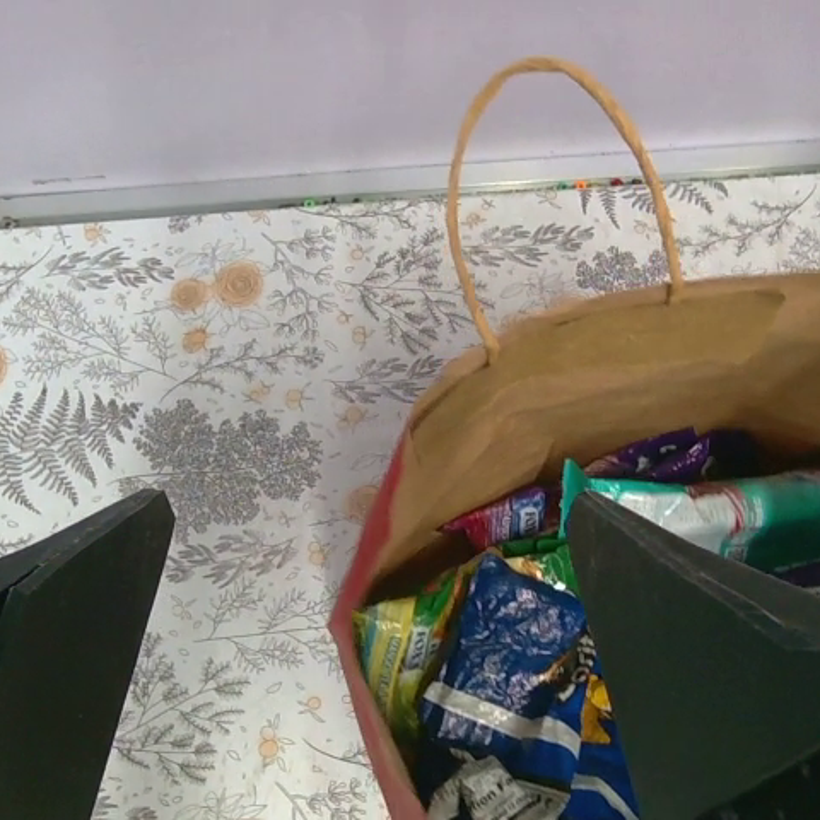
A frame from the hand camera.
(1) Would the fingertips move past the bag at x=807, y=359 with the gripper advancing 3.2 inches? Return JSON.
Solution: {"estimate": false}
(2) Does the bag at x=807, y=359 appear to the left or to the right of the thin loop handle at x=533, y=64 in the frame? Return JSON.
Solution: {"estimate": "right"}
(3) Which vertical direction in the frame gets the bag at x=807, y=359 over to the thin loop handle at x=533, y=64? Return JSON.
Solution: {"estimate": "up"}
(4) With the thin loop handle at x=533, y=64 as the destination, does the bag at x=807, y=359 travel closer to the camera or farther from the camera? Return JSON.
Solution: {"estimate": "farther"}
